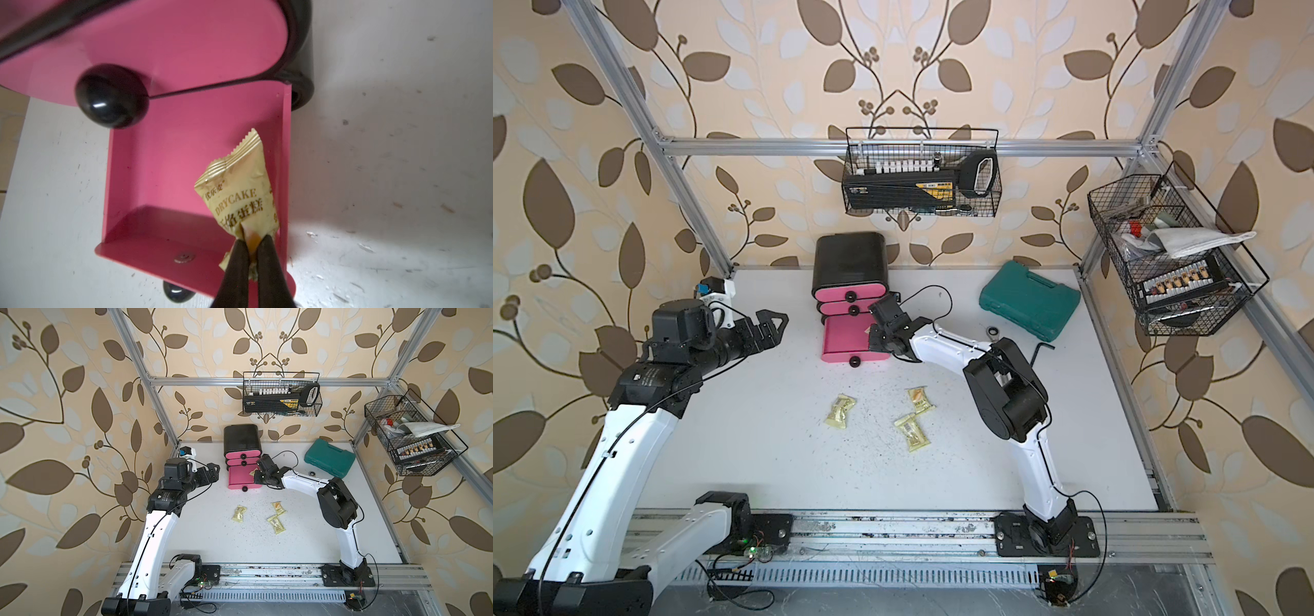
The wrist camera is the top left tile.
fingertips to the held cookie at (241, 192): 3.1 cm
